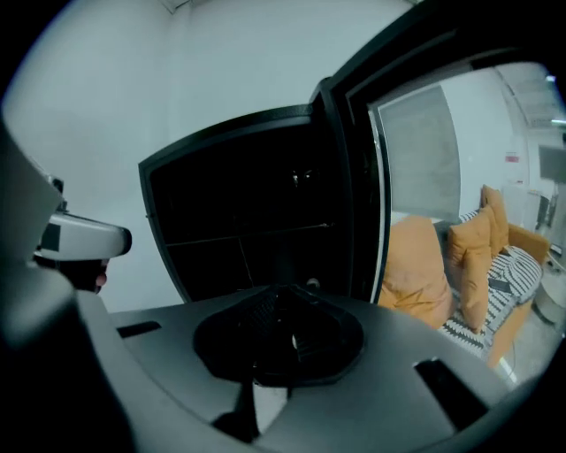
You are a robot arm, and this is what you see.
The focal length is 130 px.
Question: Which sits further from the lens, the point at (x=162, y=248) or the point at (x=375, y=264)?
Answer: The point at (x=162, y=248).

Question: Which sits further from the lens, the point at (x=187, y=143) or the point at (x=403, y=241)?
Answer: The point at (x=403, y=241).

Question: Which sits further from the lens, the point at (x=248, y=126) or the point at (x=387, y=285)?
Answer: The point at (x=387, y=285).

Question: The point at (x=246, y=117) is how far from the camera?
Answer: 15.8 cm.

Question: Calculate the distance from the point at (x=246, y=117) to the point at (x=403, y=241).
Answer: 58.3 cm.

